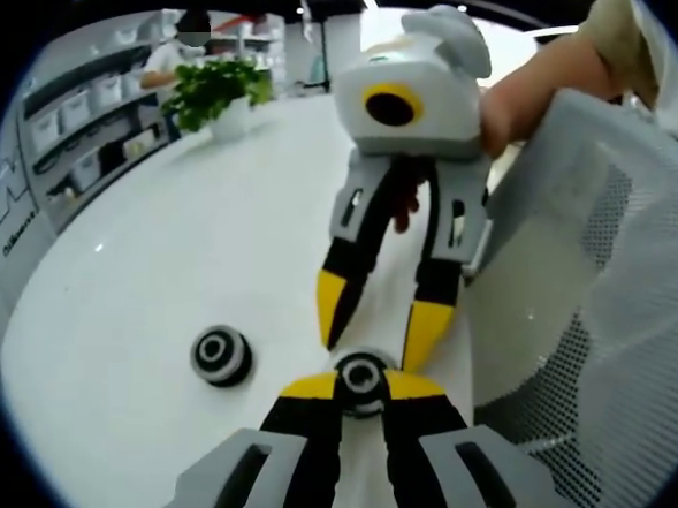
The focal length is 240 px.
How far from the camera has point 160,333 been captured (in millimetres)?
168

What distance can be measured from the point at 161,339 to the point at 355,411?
17.3 centimetres

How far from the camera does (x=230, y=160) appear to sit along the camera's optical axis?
482mm

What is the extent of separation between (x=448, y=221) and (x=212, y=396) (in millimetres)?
184

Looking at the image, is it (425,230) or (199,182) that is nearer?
(425,230)

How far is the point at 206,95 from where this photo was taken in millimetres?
525

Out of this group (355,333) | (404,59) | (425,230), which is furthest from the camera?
(425,230)

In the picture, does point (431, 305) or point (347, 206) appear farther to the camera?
point (347, 206)

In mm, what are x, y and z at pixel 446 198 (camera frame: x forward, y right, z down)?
(119, 57, -30)

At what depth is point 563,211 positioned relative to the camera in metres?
0.13

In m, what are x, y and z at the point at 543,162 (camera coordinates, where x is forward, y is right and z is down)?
(0.138, 0.167, -0.077)

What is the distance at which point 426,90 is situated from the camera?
82 mm

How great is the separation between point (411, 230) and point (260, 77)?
2.358 feet

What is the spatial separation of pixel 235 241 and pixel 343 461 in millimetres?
232

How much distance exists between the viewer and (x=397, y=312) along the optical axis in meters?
0.17

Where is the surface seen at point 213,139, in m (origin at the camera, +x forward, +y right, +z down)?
(0.714, -0.448, -0.400)

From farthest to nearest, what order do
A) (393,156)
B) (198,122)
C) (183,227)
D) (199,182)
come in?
(198,122)
(199,182)
(183,227)
(393,156)

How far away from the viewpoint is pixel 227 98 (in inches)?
21.93

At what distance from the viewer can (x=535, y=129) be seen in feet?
0.47

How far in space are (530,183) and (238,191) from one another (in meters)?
0.37

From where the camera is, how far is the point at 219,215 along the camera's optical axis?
0.986ft

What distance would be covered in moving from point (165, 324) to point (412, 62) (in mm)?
256
